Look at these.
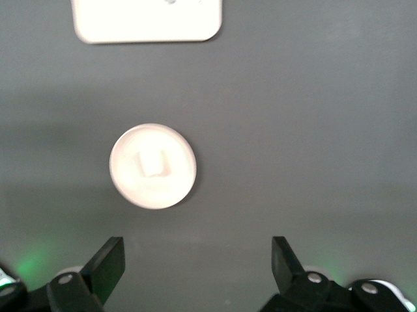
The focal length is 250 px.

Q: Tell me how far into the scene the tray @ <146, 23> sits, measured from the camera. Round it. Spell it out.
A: twenty-one inches
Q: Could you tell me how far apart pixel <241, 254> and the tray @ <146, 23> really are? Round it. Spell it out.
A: twenty-three inches
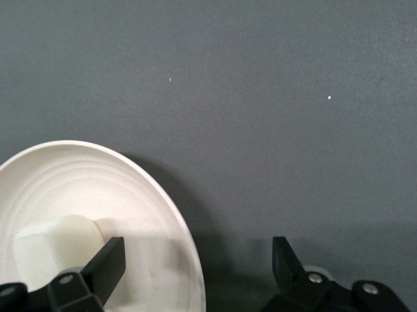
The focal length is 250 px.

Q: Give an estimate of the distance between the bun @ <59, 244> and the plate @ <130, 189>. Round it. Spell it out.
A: two inches
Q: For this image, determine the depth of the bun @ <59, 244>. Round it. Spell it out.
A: six inches
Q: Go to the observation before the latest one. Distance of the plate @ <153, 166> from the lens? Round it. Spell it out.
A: twenty-two inches
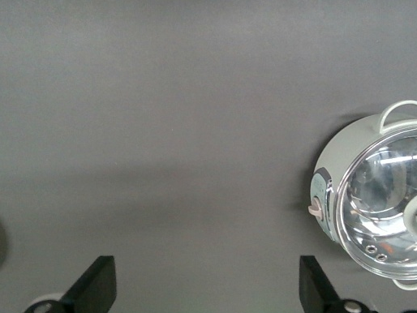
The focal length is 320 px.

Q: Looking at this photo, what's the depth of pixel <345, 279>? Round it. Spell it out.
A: twenty-five inches
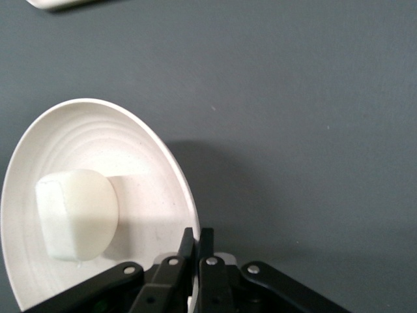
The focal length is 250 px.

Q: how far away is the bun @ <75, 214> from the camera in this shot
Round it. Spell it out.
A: six inches
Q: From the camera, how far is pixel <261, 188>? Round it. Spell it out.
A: nine inches
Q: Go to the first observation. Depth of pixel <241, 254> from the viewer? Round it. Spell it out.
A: twenty-five inches
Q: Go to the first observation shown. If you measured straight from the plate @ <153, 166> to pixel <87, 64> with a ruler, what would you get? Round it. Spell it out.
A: eleven inches
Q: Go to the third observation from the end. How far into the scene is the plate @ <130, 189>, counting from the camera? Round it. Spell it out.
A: seven inches
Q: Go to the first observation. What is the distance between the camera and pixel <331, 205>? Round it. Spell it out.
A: twenty-three inches
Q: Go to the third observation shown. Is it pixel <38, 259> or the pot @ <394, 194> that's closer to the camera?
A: the pot @ <394, 194>
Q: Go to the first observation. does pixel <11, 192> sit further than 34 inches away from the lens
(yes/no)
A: no
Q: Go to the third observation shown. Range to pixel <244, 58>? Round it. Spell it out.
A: twenty-one inches
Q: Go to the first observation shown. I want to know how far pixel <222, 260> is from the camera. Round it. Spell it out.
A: twenty-five inches
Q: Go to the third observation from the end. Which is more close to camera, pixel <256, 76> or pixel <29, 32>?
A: pixel <256, 76>
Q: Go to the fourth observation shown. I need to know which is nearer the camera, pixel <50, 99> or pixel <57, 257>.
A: pixel <57, 257>
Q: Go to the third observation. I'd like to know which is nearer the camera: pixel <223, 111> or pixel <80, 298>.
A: pixel <80, 298>
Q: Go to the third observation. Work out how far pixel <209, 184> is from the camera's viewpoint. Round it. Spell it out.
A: twenty-three inches
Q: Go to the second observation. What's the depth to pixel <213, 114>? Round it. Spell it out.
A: seven inches
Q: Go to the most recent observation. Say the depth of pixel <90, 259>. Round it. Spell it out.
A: six inches
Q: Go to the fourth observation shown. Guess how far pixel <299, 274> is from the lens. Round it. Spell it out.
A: nine inches
